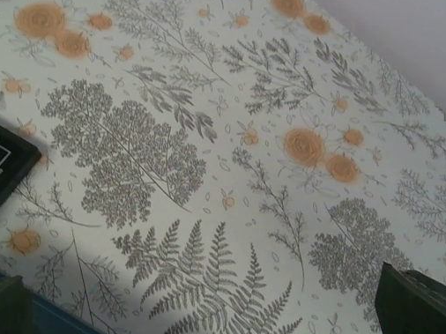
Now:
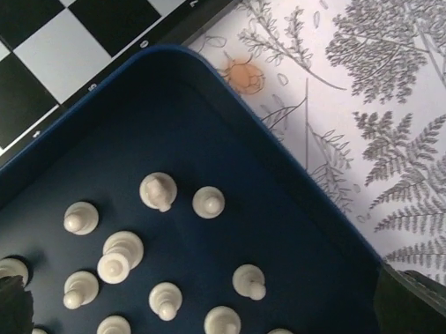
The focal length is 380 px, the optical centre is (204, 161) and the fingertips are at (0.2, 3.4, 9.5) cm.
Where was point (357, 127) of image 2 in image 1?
[116, 248]
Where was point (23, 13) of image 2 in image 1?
out of view
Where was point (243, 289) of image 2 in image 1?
out of view
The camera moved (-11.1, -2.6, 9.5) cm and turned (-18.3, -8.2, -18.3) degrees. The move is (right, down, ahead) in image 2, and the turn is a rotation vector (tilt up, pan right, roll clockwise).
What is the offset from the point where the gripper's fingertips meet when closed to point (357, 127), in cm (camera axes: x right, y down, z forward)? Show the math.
Match in image 1: (116, 248)
Lens distortion: small
With the camera's turn undone = (116, 248) rotated by (18.3, 8.2, 18.3) degrees = (169, 104)
Shift in x = 169 − 357 = -188 px
Pixels from centre = 169 − 204 = -35 px
Depth = (focal length × move right − pixels from centre × move ahead) / shift = (380 × (-11.1) − (-35) × 9.5) / (-188) = (-4218 − (-332.5)) / (-188) = -3885.5 / (-188) = 20.7 cm
Right of the camera = (x − centre x) × depth / focal length = (357 − 204) × 20.7 / 380 = 8.3 cm
Down from the camera = (y − centre y) × depth / focal length = (127 − 161) × 20.7 / 380 = -1.9 cm
Offset = (right, down, depth) − fingertips = (8.3, -1.9, 20.7) − (0.2, 3.4, 9.5) = (8.1, -5.3, 11.2) cm
Between the fingers? no
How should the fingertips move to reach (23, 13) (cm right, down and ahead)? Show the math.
Match in image 1: out of view, so can't triangulate
Depth ≈ 17.3 cm
Right of the camera = (x − centre x) × depth / focal length = (23 − 204) × 17.3 / 380 = -8.2 cm
Down from the camera = (y − centre y) × depth / focal length = (13 − 161) × 17.3 / 380 = -6.7 cm
Offset = (right, down, depth) − fingertips = (-8.2, -6.7, 17.3) − (0.2, 3.4, 9.5) = (-8.4, -10.1, 7.8) cm
Between the fingers? no
